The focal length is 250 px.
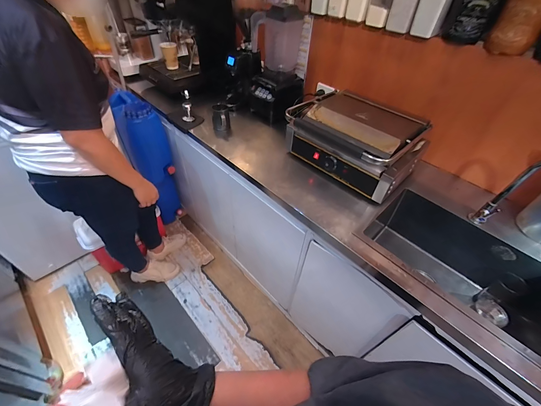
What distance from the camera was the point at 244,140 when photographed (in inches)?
46.88

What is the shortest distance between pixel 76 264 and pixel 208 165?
1.14 metres

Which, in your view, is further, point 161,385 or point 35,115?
point 35,115

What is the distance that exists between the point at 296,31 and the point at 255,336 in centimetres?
142.1

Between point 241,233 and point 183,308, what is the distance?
21.82 inches

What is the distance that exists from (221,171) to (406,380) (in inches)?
37.99

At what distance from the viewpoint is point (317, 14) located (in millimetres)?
1051

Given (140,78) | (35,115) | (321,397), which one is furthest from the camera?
(140,78)

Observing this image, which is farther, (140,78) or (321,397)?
(140,78)

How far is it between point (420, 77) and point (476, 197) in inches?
20.38

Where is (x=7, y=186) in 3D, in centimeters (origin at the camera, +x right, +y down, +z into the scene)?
(-132.9, -8.2, 126.0)

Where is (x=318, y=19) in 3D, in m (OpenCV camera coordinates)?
(0.206, -0.780, 1.061)

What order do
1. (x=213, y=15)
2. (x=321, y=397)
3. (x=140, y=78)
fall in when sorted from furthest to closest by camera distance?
(x=140, y=78) > (x=213, y=15) > (x=321, y=397)

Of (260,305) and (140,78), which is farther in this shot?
(140,78)

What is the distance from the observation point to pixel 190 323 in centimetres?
132.9

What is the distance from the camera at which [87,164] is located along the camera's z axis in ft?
2.60

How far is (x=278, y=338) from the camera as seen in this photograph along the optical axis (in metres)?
1.21

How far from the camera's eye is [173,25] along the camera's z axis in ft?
4.16

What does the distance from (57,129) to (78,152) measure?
0.08 metres

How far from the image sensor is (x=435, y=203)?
0.87 metres

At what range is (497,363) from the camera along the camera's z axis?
1.777ft

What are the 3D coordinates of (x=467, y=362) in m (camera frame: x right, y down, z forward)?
(0.468, 0.377, 0.591)

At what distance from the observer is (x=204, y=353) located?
48.76 inches
